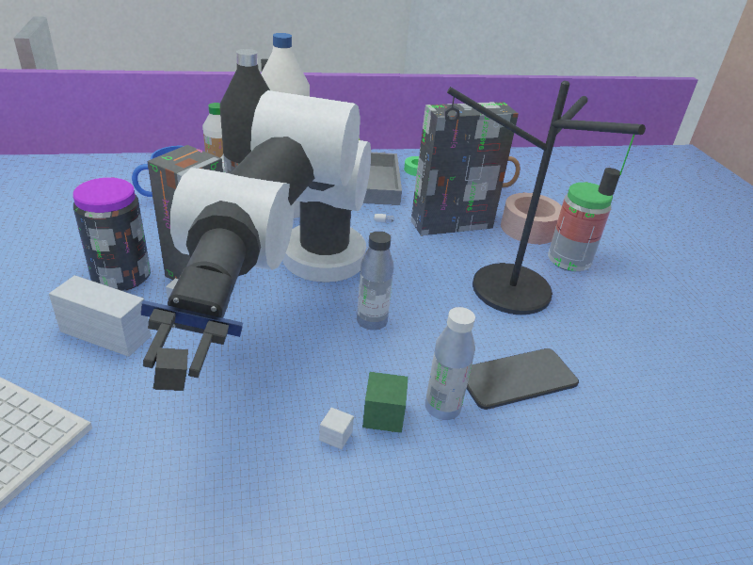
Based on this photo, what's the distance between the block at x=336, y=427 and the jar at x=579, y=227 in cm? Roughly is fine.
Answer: 54 cm
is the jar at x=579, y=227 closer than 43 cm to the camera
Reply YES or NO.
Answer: NO
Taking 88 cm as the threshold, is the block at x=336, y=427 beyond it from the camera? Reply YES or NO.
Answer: NO
